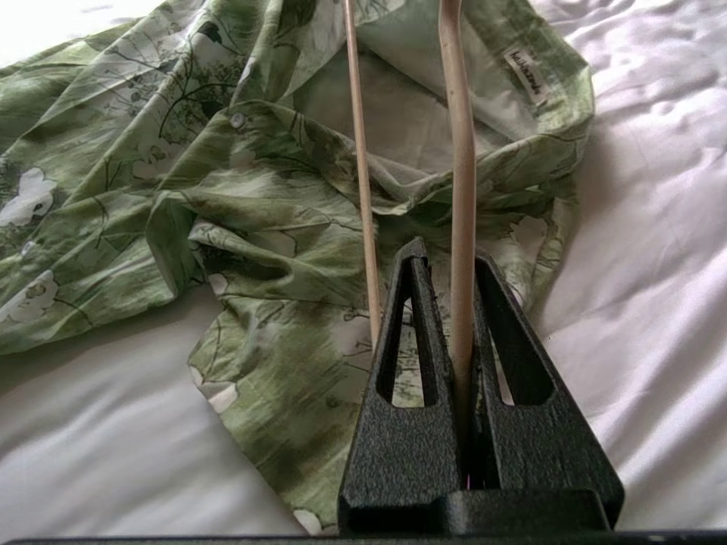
line length the surface at (248, 484) to the surface at (345, 171): 212 millimetres.
line length the surface at (296, 62) to the surface at (435, 144): 142 millimetres.
line length the surface at (577, 175) to the surface at (275, 66): 262 millimetres.
distance camera to the surface at (345, 171): 351 millimetres.
closest between the surface at (296, 62) and the surface at (248, 484): The surface at (248, 484).
the surface at (577, 175) distance from viewpoint: 344 millimetres.
lens-to-surface at (435, 144) distance: 381 millimetres.
